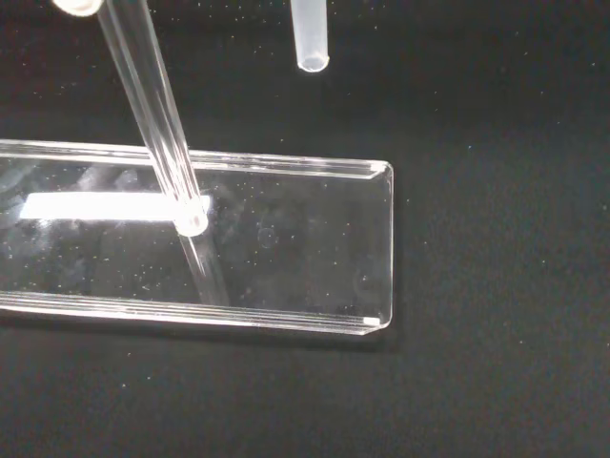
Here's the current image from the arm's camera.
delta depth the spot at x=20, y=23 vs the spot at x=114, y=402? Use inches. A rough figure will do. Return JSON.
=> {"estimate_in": 6}
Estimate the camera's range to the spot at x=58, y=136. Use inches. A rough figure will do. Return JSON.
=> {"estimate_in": 13}
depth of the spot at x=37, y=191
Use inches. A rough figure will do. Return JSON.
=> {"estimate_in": 12}
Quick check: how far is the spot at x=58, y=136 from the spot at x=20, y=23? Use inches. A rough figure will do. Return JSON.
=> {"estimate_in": 4}
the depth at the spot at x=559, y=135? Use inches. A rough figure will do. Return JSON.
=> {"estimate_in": 13}
